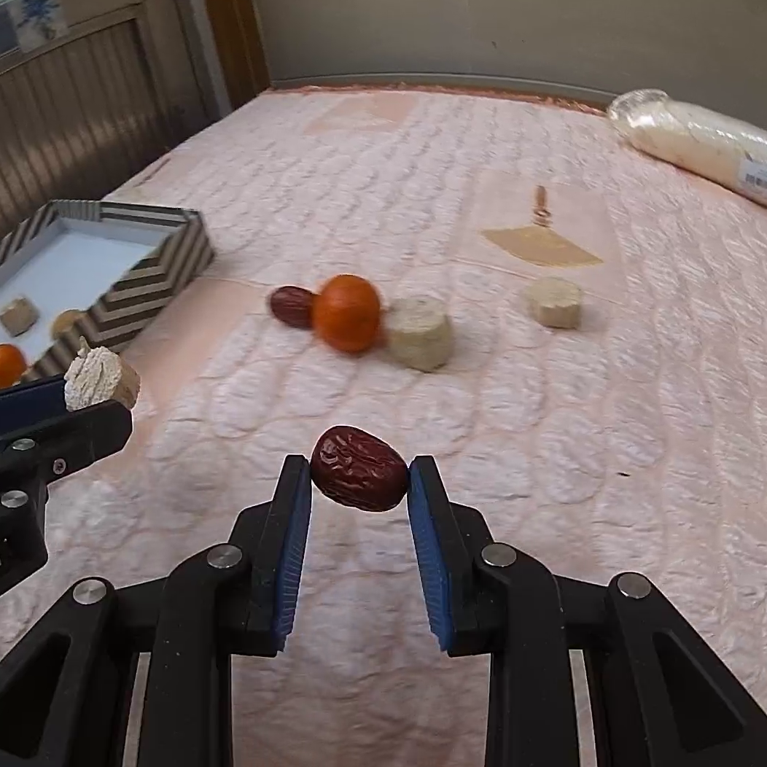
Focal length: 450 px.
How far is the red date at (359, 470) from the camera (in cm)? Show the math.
Real size ≈ 2.1 cm
Opposite edges: (343, 505), (375, 437)
Size in the image = √((375 - 343)² + (505 - 437)²) = 75 px
Distance = focal length · real size / size in the image = 450 · 2.1 / 75 = 12.6 cm
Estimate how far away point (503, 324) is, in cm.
20.9
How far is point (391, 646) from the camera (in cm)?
12.0
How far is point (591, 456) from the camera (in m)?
0.154
